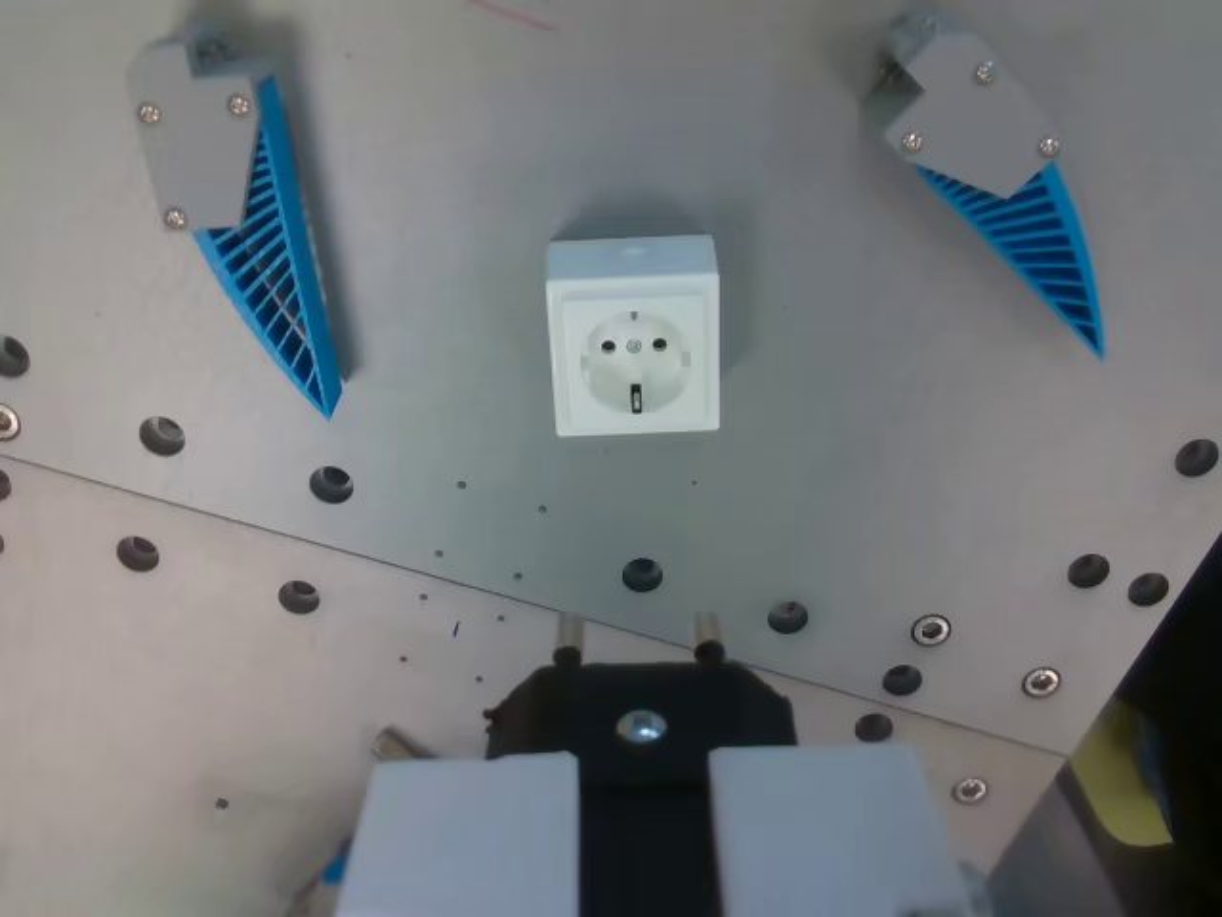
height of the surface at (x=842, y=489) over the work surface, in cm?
It's 0.0 cm up.
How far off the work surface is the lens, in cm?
It's 43.3 cm up.
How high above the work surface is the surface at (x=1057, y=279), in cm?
Its height is 2.6 cm.
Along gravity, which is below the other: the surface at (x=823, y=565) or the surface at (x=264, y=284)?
The surface at (x=823, y=565) is lower.
